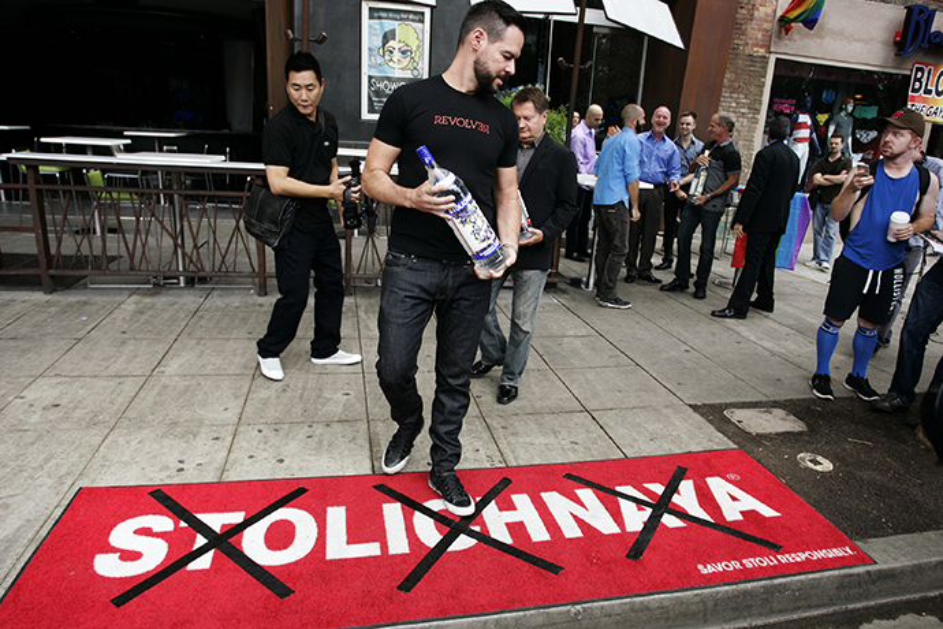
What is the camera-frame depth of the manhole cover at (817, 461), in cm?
372.7
